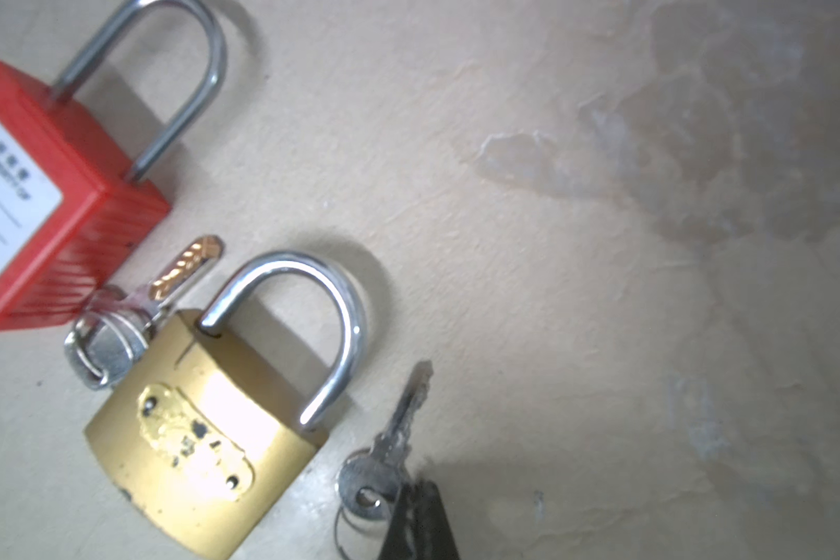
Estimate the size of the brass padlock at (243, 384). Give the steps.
Real size ≈ 7.1 cm
Edge pixels: (142, 512), (335, 269)
Size in pixels = sqrt((335 - 142)^2 + (512 - 269)^2) = 310 px
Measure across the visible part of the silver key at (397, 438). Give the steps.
Real size ≈ 3.8 cm
Edge pixels: (350, 511), (428, 391)
Size in pixels = sqrt((428 - 350)^2 + (511 - 391)^2) = 143 px
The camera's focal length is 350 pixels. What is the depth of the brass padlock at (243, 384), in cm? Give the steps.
Depth = focal length * real size / size in pixels = 350 * 7.1 / 310 = 8.0 cm
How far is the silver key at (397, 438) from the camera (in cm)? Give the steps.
Depth = focal length * real size / size in pixels = 350 * 3.8 / 143 = 9.3 cm
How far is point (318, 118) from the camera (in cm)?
9.4
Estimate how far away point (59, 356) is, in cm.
10.2
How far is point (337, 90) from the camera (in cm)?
9.3
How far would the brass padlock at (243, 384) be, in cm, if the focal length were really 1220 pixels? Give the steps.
Depth = focal length * real size / size in pixels = 1220 * 7.1 / 310 = 27.9 cm
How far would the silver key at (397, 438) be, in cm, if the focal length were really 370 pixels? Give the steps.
Depth = focal length * real size / size in pixels = 370 * 3.8 / 143 = 9.8 cm
